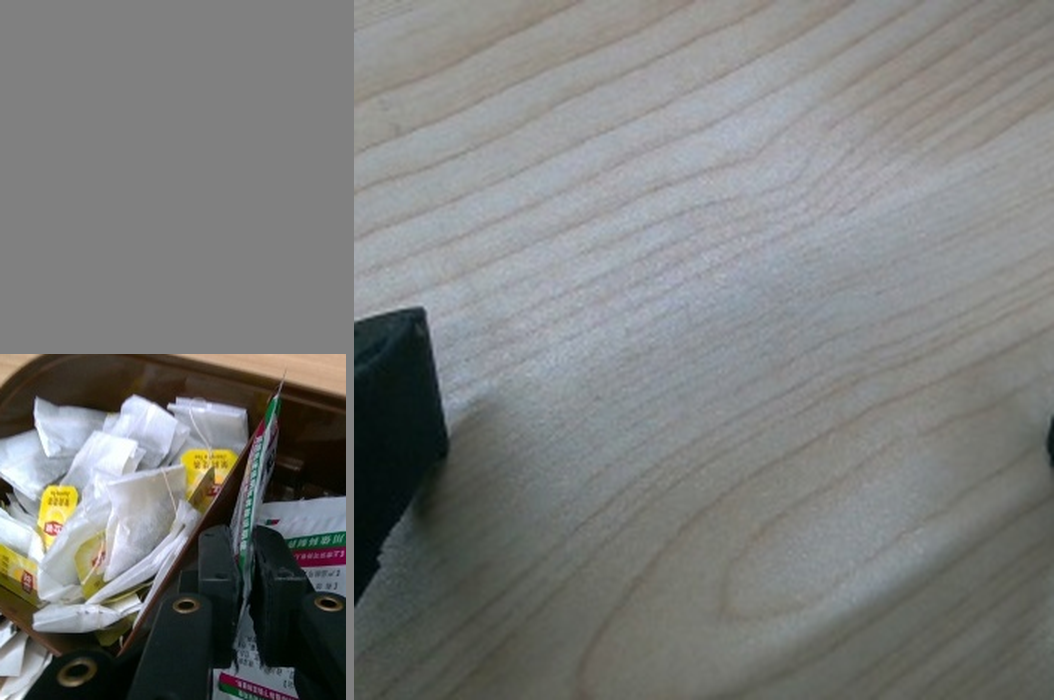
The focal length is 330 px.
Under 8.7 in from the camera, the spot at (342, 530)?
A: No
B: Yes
B
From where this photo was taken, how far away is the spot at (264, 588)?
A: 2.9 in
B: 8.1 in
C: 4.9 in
A
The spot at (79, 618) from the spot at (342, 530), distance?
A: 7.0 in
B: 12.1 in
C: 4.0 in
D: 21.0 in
C
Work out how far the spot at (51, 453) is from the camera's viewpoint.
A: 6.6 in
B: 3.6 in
A
